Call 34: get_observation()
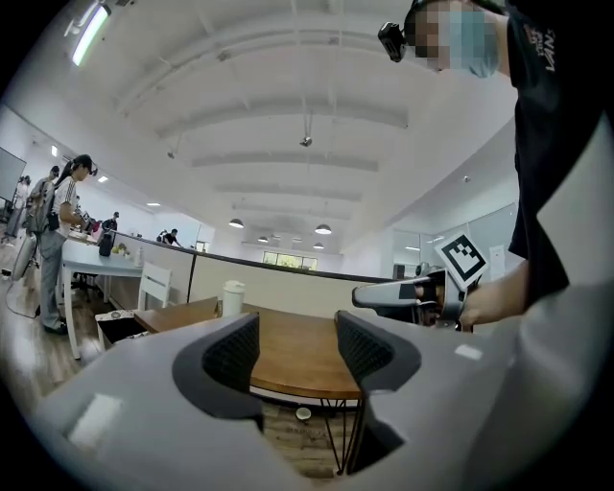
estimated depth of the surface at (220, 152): 3.13 m
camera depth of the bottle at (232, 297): 0.49 m
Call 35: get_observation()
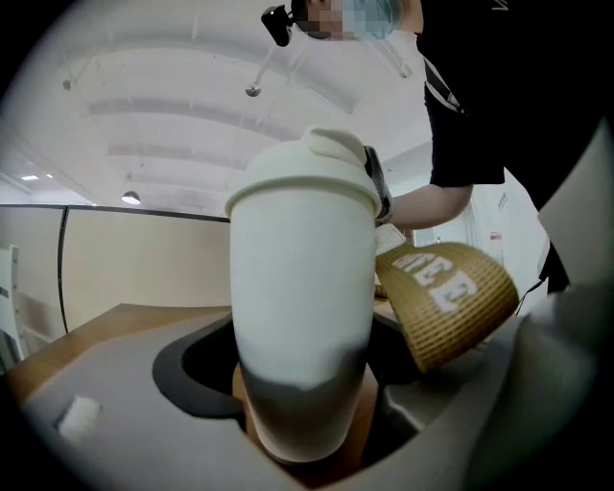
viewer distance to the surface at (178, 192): 3.77 m
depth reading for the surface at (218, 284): 0.39 m
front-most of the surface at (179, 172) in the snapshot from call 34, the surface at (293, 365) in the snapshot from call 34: the surface at (293, 365) in the snapshot from call 34
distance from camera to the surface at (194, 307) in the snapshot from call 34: 0.61 m
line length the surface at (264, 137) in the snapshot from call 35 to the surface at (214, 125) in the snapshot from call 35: 1.14 m
